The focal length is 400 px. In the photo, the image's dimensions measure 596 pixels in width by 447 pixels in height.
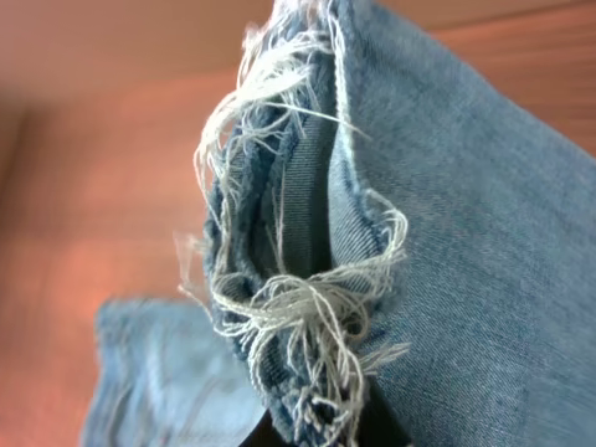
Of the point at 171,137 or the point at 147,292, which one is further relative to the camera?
the point at 171,137

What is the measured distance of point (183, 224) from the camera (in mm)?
547

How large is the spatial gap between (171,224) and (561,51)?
19.05 inches

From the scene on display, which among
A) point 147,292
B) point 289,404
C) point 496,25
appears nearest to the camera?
point 289,404

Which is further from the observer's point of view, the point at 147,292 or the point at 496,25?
the point at 147,292

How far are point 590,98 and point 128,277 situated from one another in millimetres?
580

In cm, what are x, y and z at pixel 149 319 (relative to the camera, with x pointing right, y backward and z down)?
(-19.3, -54.4, 12.7)

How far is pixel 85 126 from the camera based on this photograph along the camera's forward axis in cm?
74.0

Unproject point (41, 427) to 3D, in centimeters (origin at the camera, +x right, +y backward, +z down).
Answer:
(-37.9, -62.5, 30.4)

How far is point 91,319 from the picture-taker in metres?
0.614

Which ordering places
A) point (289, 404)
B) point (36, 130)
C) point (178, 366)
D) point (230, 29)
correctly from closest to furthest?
point (289, 404)
point (230, 29)
point (178, 366)
point (36, 130)

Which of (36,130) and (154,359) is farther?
(36,130)

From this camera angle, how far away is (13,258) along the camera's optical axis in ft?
2.561

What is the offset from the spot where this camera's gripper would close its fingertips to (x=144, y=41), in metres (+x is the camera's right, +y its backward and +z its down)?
(-0.202, -0.433, -0.268)

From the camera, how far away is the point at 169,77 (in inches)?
24.76

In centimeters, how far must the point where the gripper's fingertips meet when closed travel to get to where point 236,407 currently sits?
39.1

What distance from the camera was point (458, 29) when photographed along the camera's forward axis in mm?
385

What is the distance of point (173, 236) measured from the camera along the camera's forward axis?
55.2 cm

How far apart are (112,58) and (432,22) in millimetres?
452

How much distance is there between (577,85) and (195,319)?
1.524 ft

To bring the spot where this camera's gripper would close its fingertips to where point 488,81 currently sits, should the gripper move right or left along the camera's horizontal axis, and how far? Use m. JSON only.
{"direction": "right", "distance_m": 0.171}

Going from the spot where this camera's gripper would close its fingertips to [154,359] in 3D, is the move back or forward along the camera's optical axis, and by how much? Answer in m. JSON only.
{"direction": "forward", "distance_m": 0.430}

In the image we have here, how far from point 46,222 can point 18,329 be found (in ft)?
0.613

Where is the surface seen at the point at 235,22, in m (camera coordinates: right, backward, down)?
(-0.069, -0.450, -0.222)

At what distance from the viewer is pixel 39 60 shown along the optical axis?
0.648m

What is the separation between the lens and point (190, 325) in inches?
19.78

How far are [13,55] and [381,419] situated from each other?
2.612 ft
